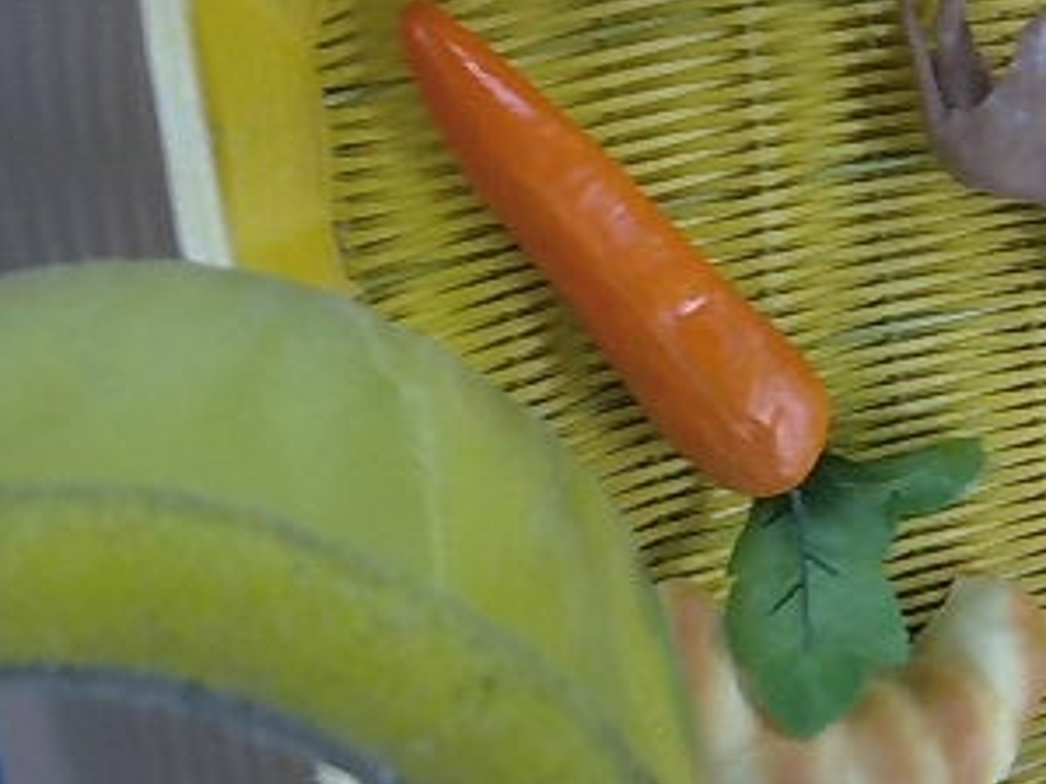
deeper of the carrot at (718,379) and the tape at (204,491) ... The carrot.
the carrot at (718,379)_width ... 2.9 centimeters.
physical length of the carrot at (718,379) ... 13.3 centimeters.
